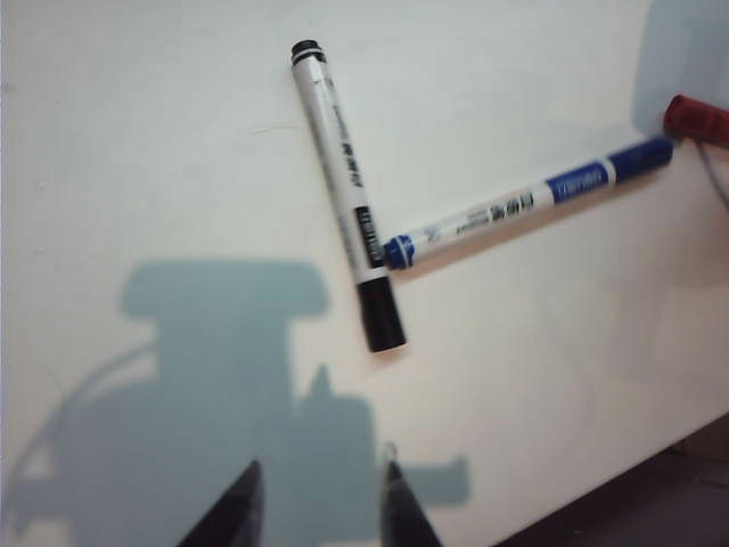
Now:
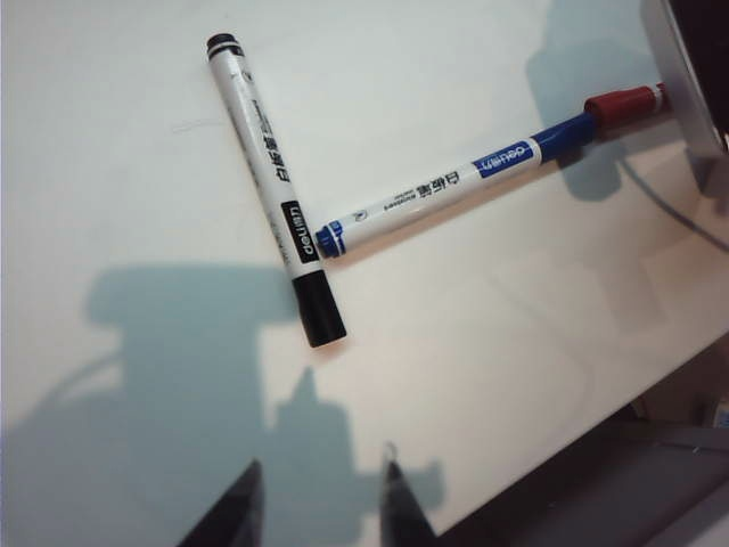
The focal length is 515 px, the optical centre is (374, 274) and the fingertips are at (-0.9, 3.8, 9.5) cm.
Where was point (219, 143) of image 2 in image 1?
[295, 146]
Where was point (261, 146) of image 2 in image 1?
[338, 152]
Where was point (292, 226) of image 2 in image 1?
[361, 231]
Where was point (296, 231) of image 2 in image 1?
[365, 237]
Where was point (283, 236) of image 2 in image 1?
[351, 241]
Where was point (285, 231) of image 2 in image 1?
[354, 236]
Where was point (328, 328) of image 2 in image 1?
[389, 335]
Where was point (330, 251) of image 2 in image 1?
[398, 263]
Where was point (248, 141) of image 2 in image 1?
[326, 147]
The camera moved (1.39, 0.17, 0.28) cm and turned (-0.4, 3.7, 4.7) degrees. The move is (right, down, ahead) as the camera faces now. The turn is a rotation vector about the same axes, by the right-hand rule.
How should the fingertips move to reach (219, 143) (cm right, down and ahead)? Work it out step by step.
In image 1: (295, 146)
Lens distortion: small
Without the rotation = (295, 146) rotated by (0.4, -3.7, -4.7) degrees = (250, 149)
Parallax in x = 250 − 219 = 31 px
Pixels from centre = 250 − 374 = -124 px
Depth = (focal length × move right − pixels from centre × move ahead) / parallax = (515 × 1.39 − (-124) × 0.28) / 31 = (715.85 − (-34.72)) / 31 = 750.57 / 31 = 24.2 cm
Right of the camera = (x − centre x) × depth / focal length = (219 − 374) × 24.2 / 515 = -7.3 cm
Down from the camera = (y − centre y) × depth / focal length = (143 − 274) × 24.2 / 515 = -6.2 cm
From the fingertips = (right, down, depth) − fingertips = (-7.3, -6.2, 24.2) − (-0.9, 3.8, 9.5) = (-6.4, -10.0, 14.7) cm
Between the fingers? no
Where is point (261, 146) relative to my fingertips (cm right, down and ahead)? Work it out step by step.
In image 1: (338, 152)
Lens distortion: small
Without the rotation = (338, 152) rotated by (0.4, -3.7, -4.7) degrees = (294, 152)
Parallax in x = 294 − 261 = 33 px
Pixels from centre = 294 − 374 = -80 px
Depth = (focal length × move right − pixels from centre × move ahead) / parallax = (515 × 1.39 − (-80) × 0.28) / 33 = (715.85 − (-22.4)) / 33 = 738.25 / 33 = 22.4 cm
Right of the camera = (x − centre x) × depth / focal length = (261 − 374) × 22.4 / 515 = -4.9 cm
Down from the camera = (y − centre y) × depth / focal length = (146 − 274) × 22.4 / 515 = -5.6 cm
From the fingertips = (right, down, depth) − fingertips = (-4.9, -5.6, 22.4) − (-0.9, 3.8, 9.5) = (-4.0, -9.4, 12.9) cm
Between the fingers? no
